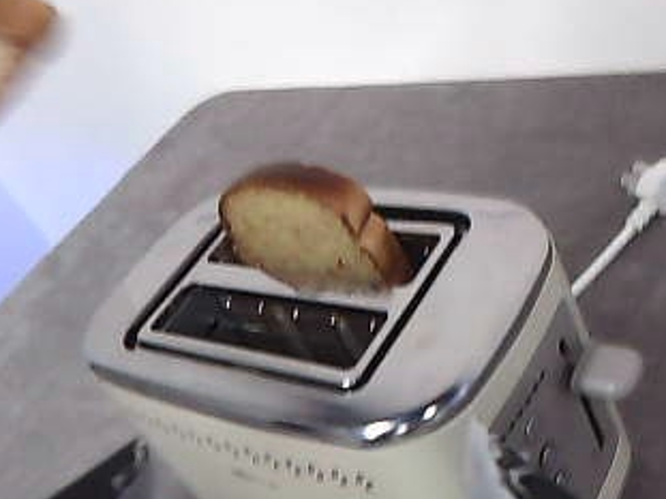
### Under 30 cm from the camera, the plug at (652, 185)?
no

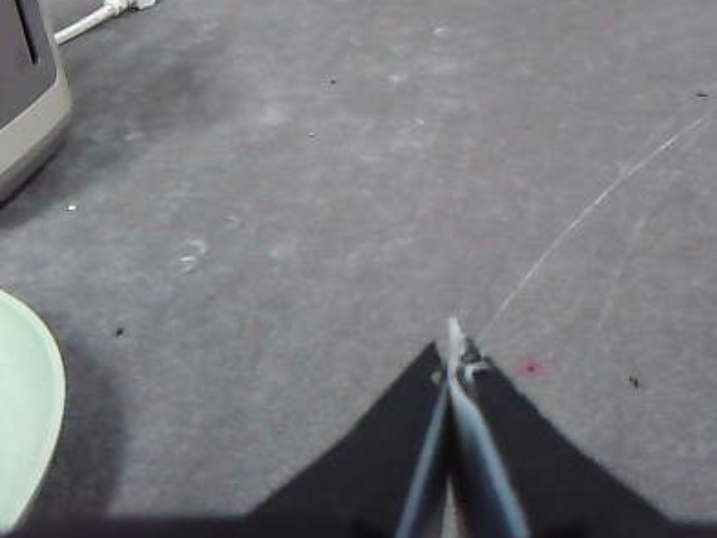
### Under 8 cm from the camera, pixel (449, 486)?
no

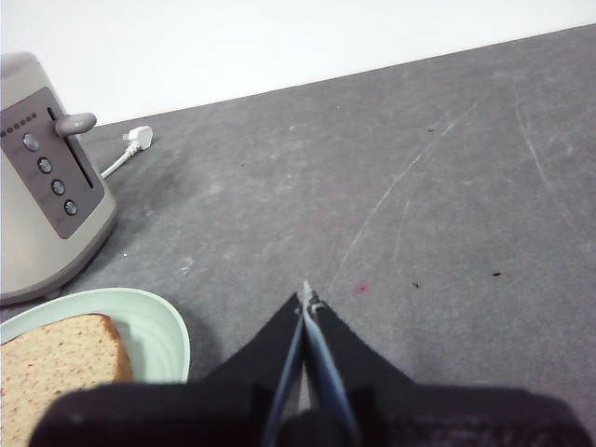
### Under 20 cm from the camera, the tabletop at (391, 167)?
no

